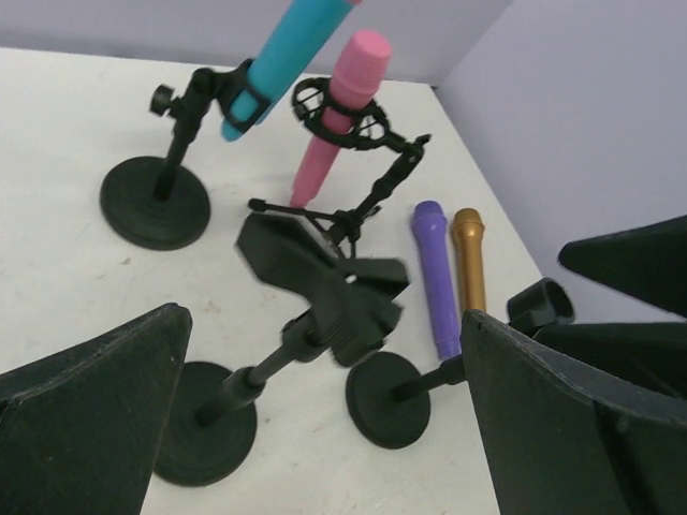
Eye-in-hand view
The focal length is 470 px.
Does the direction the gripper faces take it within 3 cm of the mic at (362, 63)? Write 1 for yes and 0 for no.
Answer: 0
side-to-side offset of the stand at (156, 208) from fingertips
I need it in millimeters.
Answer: Should be 190 mm left.
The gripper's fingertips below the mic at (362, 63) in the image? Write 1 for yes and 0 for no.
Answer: 1.
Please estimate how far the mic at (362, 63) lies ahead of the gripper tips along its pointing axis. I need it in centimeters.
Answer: Around 30.3 cm to go.
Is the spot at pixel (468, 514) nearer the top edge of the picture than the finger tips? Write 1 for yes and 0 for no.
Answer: 0.
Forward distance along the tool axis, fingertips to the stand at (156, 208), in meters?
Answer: About 0.270 m along the axis.
